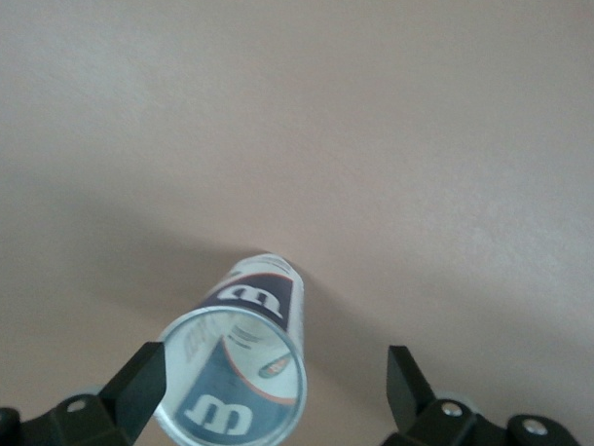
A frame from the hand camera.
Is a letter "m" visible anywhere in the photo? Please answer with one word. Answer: Yes
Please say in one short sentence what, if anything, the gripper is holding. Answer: The gripper is open and doesn't appear to be holding anything.
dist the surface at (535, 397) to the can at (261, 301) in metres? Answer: 0.346 m.
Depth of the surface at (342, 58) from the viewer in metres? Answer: 0.371 m.
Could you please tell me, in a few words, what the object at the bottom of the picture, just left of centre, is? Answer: A blue and white can
